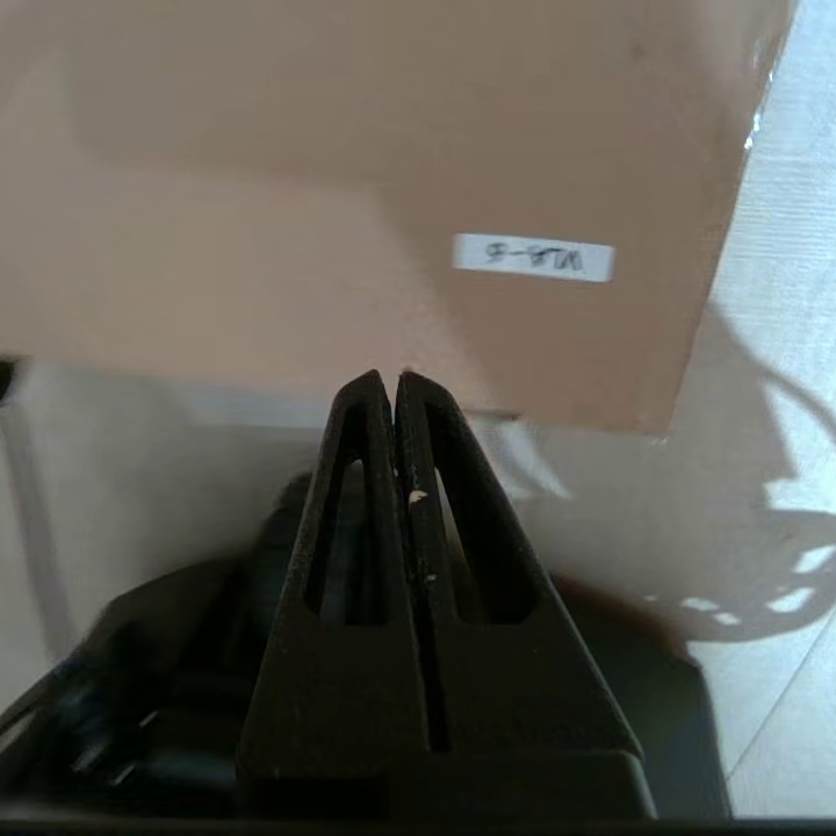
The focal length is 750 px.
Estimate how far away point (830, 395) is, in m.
0.388
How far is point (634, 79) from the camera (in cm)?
17.8
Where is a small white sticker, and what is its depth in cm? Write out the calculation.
Location: (532, 257)
Edges: (453, 249), (614, 265)
Size in pixels = √((614 − 453)² + (265 − 249)²) = 162 px
Real size ≈ 4.5 cm
Depth = focal length × real size ÷ size in pixels = 750 × 4.5 ÷ 162 = 20.8 cm
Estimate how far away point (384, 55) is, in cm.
18.9
